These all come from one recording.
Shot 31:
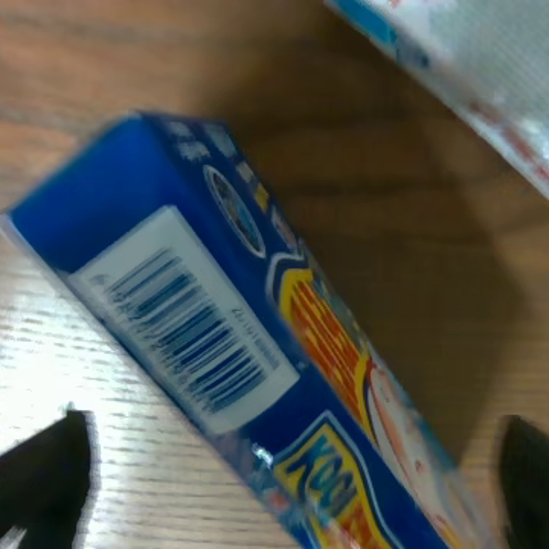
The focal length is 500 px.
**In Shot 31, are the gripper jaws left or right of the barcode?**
right

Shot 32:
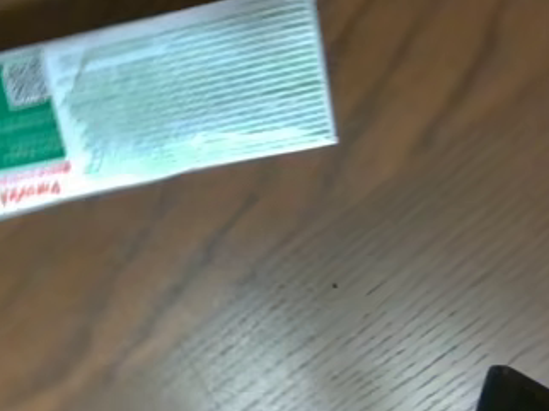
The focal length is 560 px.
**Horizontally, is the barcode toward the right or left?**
left

